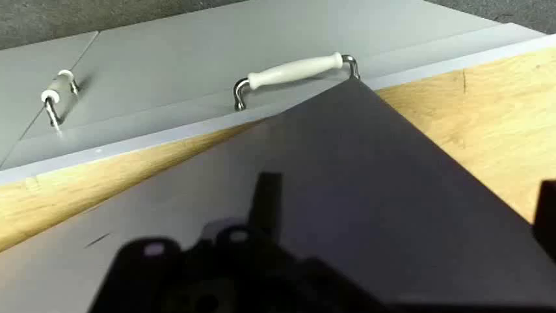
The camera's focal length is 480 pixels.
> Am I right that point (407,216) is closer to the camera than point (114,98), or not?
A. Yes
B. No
A. Yes
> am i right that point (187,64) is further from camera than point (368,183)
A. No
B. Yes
B. Yes
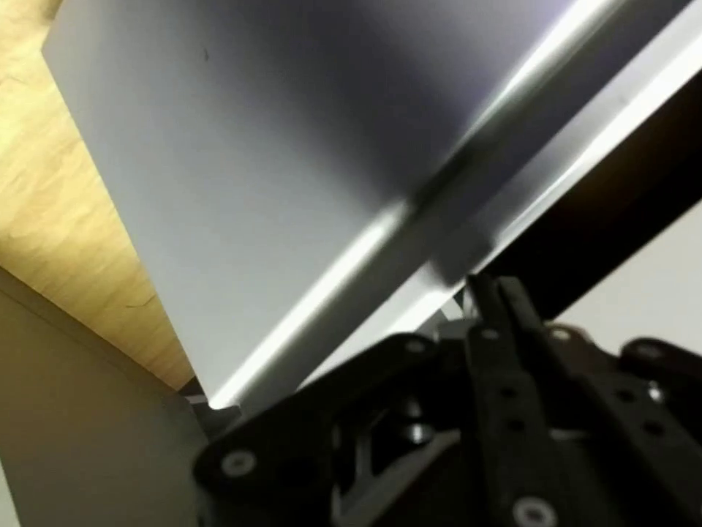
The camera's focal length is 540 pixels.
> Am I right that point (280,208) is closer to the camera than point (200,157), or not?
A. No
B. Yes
B. Yes
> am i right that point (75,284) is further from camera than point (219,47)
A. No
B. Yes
B. Yes
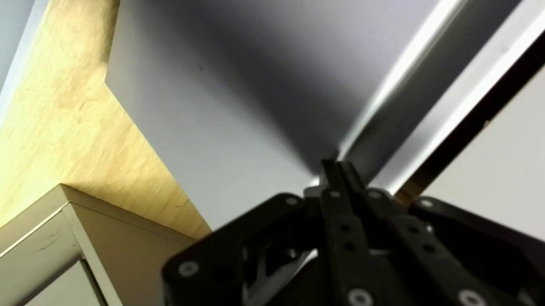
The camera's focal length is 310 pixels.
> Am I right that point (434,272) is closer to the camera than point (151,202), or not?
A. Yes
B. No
A. Yes
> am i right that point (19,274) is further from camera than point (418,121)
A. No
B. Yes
B. Yes
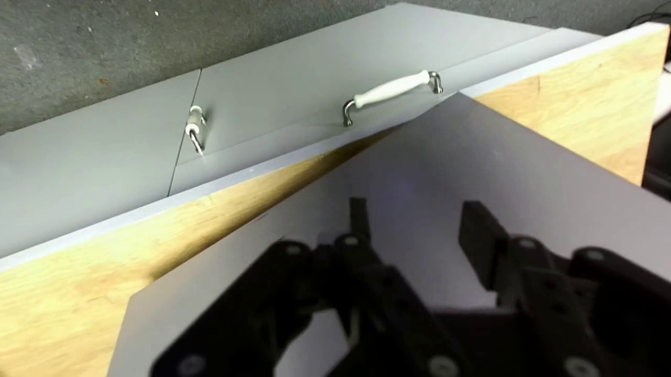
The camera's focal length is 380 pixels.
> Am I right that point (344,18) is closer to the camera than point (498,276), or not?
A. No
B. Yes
A. No
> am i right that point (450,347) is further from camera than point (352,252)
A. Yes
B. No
B. No
